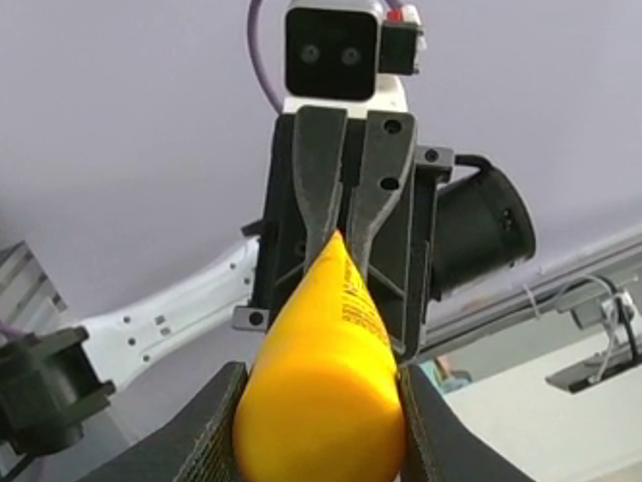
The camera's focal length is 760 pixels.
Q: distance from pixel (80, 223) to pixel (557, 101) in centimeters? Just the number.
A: 55
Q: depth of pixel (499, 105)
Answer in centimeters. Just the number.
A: 83
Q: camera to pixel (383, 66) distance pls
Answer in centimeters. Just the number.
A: 35
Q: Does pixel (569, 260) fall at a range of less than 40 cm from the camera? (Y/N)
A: N.
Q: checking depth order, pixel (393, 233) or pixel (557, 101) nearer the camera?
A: pixel (393, 233)
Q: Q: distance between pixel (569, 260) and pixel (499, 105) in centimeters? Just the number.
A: 20
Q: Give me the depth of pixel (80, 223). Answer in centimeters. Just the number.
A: 87
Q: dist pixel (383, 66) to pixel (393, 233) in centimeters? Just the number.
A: 9
